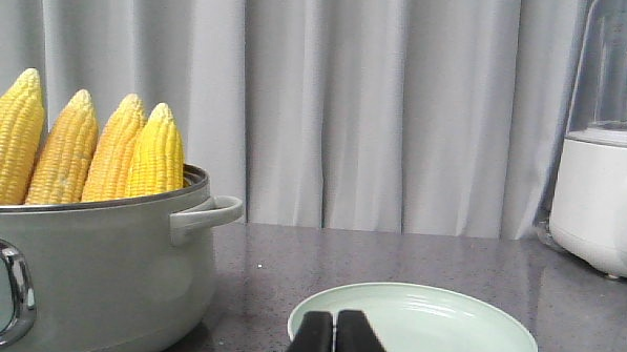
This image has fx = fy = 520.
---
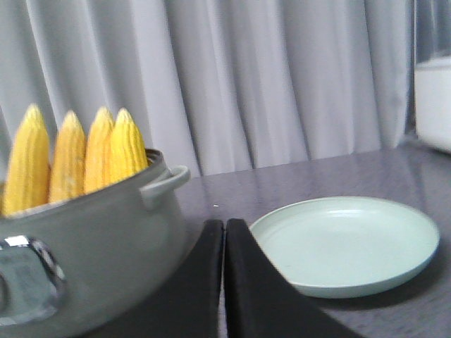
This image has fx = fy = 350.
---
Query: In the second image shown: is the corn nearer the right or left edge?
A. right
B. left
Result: B.
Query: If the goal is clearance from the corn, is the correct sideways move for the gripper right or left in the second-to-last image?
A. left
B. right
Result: B.
